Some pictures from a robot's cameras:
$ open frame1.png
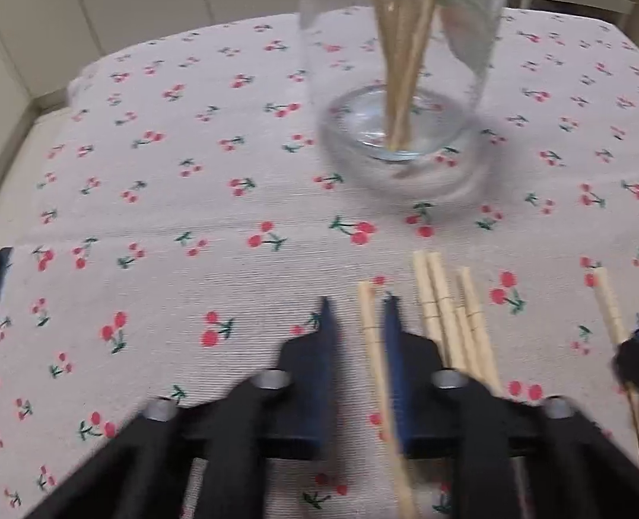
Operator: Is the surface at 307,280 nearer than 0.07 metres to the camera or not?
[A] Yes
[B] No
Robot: [B]
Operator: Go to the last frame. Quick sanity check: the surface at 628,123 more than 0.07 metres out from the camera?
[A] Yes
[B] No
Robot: [A]
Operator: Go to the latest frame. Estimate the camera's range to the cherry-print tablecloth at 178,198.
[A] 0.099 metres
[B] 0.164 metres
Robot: [B]
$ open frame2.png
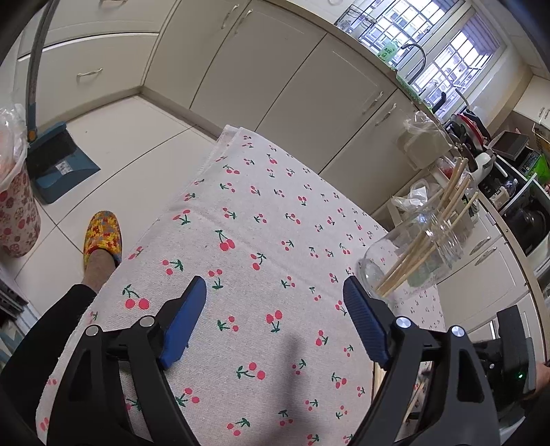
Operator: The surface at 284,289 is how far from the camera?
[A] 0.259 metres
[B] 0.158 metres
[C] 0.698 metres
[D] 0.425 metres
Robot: [B]
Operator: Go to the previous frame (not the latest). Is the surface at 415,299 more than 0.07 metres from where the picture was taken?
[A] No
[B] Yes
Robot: [B]
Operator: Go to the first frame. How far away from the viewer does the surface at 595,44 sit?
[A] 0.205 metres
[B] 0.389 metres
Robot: [A]
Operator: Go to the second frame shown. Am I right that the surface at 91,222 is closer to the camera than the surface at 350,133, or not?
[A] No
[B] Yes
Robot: [B]
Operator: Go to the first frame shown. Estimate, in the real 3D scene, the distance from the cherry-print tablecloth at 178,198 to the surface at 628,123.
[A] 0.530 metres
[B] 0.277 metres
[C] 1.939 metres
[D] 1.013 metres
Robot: [B]
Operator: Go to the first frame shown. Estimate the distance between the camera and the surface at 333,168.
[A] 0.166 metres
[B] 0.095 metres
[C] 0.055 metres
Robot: [A]
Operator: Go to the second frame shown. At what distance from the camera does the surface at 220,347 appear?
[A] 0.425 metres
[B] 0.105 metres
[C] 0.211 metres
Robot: [B]
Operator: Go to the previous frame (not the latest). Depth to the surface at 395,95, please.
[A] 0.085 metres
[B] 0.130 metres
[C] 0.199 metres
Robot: [B]
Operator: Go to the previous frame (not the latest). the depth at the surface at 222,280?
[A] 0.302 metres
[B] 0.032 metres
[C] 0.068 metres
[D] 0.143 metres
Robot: [D]
